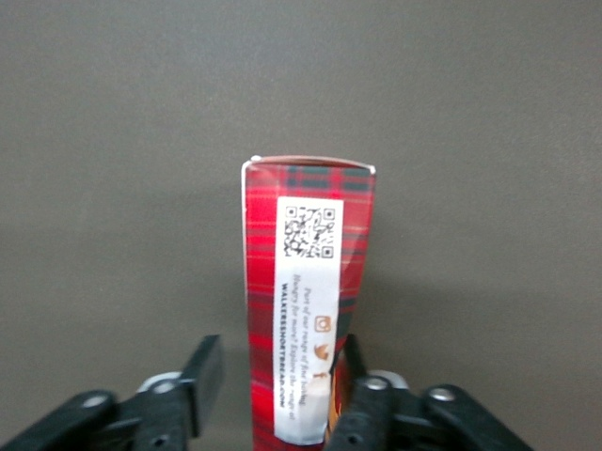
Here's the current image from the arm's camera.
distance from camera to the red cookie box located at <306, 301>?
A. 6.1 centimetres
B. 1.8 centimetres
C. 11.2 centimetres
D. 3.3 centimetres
C. 11.2 centimetres
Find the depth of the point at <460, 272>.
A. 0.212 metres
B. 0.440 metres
A. 0.212 metres
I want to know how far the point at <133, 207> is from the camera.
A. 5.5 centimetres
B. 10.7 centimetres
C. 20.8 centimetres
C. 20.8 centimetres
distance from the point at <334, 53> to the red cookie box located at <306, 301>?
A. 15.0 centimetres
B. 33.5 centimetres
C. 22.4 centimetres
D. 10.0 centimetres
A. 15.0 centimetres
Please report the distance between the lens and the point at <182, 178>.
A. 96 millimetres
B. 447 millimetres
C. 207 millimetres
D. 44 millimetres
C. 207 millimetres
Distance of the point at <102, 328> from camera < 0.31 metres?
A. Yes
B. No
A. Yes
